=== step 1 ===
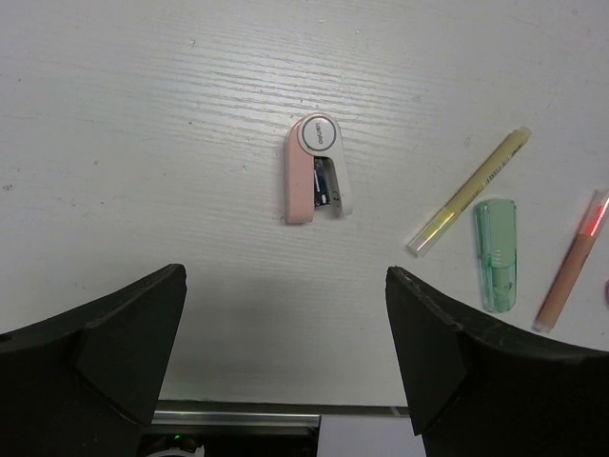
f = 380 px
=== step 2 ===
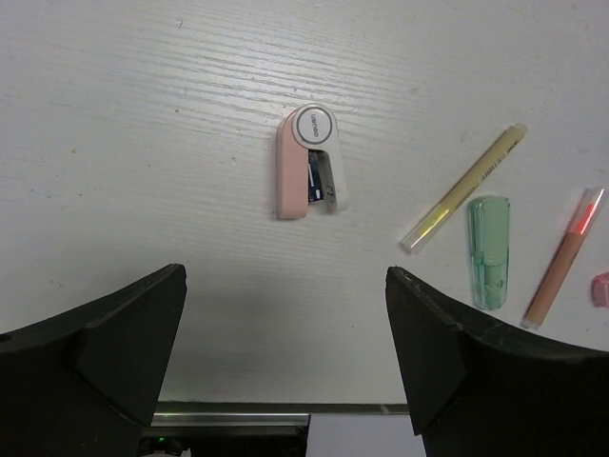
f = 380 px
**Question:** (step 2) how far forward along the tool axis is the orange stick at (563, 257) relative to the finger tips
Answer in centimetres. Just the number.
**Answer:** 8.4

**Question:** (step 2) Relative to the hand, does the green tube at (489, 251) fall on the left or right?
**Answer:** right

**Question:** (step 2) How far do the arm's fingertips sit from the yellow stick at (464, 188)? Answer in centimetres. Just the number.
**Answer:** 16.8

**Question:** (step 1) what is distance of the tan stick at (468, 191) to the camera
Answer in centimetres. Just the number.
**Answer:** 26.2

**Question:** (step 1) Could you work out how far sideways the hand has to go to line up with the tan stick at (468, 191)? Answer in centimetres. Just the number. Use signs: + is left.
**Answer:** -12.5

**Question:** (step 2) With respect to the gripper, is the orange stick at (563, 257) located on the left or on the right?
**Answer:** right

